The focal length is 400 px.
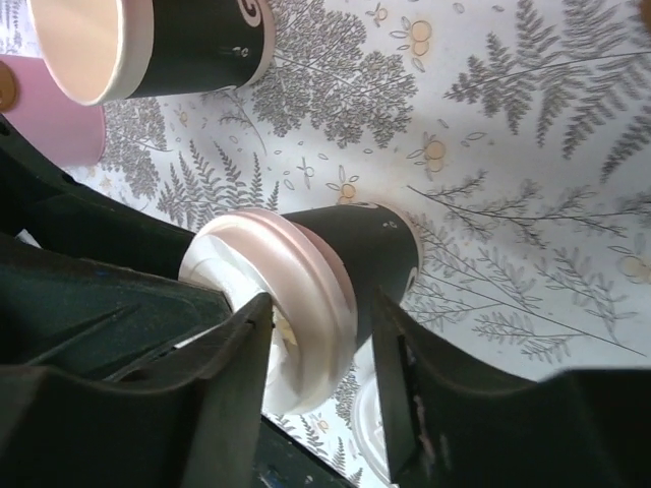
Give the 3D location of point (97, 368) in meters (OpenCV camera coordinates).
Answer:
(-0.092, 0.049, 0.160)

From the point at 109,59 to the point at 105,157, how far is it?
0.211 m

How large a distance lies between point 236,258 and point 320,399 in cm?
6.3

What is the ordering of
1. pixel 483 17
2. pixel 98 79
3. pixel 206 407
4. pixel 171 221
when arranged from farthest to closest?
pixel 171 221
pixel 98 79
pixel 483 17
pixel 206 407

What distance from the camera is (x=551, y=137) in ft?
0.594

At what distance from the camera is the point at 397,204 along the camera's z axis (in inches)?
9.23

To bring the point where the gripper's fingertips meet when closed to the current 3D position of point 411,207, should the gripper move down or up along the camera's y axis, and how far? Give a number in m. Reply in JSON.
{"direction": "up", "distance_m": 0.042}

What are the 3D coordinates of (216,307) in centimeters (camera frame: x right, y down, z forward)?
(-4.5, 2.4, 16.3)

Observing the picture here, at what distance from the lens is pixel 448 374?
7.4cm

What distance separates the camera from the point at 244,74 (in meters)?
0.247

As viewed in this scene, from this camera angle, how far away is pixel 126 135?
377 millimetres

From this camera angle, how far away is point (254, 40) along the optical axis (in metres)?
0.235

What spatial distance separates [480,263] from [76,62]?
0.802 feet

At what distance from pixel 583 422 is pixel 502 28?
0.647 ft

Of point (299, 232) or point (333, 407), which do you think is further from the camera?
point (333, 407)

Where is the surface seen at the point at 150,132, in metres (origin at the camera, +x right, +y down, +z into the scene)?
(-0.157, -0.103, 0.354)

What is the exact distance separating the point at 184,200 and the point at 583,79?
299 millimetres

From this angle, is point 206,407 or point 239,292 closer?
point 206,407

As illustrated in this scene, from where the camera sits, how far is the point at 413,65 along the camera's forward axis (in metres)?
0.208

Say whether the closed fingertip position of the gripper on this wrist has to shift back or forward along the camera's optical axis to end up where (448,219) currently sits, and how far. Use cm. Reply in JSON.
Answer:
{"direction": "forward", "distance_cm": 7.0}

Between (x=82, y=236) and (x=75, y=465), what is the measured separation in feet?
0.549

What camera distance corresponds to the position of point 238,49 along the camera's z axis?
22.7cm

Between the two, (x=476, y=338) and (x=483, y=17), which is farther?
(x=476, y=338)

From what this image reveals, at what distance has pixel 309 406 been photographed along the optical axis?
0.509 feet

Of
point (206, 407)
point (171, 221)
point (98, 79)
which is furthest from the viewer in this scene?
point (171, 221)

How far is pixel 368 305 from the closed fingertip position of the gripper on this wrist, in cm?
2.7

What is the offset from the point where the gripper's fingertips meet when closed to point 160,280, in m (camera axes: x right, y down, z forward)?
(-0.064, -0.007, 0.007)
